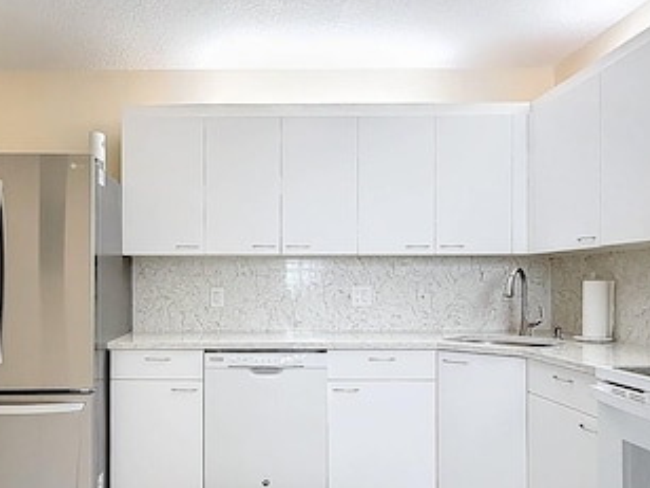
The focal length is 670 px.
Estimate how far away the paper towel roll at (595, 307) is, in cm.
334.9
